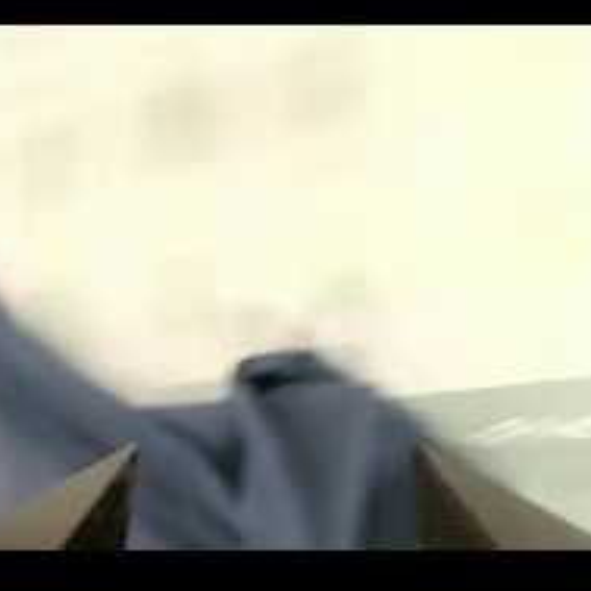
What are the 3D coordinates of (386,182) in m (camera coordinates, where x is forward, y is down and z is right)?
(0.311, -0.048, 0.039)

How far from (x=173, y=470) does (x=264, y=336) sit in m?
0.086

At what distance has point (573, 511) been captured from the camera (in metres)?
0.286

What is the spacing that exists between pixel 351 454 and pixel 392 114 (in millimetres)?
148

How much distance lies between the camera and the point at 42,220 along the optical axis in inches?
15.13

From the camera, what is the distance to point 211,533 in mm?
350

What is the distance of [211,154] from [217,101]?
25mm

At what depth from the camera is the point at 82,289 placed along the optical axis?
14.76 inches

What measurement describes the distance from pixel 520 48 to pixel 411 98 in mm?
45

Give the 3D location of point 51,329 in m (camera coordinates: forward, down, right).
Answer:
(0.384, 0.019, -0.132)

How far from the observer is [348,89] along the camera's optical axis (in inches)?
12.46

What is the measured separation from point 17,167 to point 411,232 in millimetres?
222

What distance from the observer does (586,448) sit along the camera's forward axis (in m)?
0.284

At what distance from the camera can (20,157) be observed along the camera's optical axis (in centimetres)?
39.0

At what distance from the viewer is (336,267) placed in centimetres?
32.1

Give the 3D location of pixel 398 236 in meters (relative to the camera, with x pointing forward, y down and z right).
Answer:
(0.310, -0.025, 0.044)

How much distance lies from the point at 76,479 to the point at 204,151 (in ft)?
0.699

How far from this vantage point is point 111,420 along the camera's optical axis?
0.371 metres
